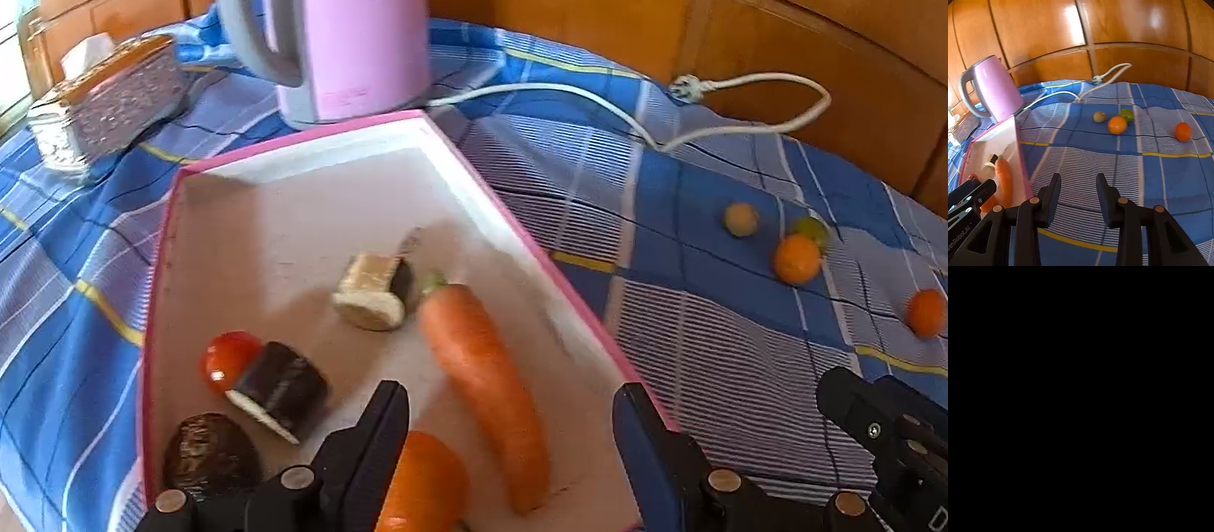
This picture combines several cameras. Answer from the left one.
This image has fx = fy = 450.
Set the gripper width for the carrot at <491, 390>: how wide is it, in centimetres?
2.5 centimetres
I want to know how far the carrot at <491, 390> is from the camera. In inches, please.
6.4 inches
